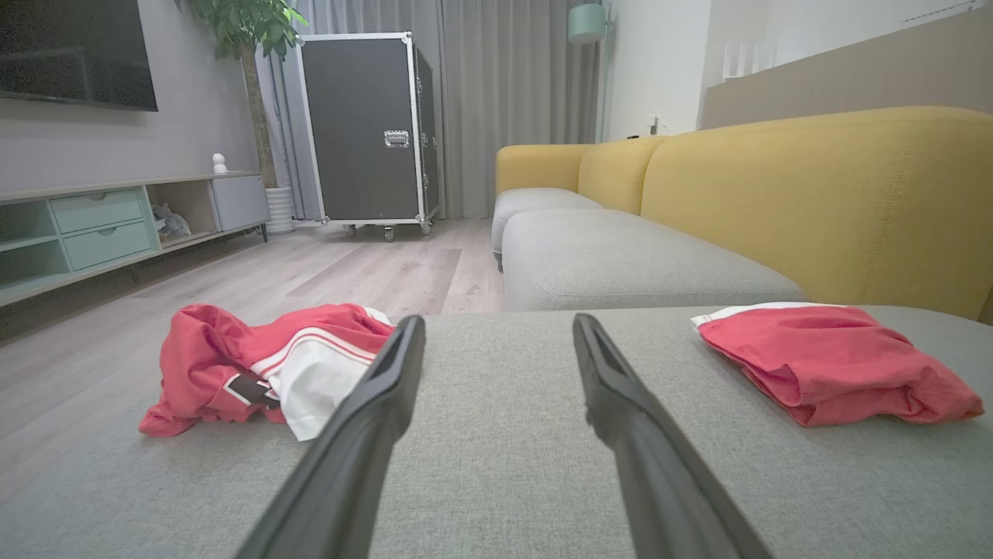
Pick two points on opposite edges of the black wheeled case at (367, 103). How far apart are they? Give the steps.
Real size: about 119.3 cm
Opposite edges: (364, 34), (373, 225)
Size in pixels = sqrt((373 - 364)^2 + (225 - 34)^2) = 191 px
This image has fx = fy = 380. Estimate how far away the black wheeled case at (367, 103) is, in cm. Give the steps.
Depth = focal length * real size / size in pixels = 380 * 119.3 / 191 = 237.4 cm
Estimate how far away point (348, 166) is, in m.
2.562
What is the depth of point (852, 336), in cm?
30.6
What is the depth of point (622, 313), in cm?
50.2
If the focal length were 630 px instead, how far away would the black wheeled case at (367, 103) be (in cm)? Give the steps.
Depth = focal length * real size / size in pixels = 630 * 119.3 / 191 = 393.5 cm
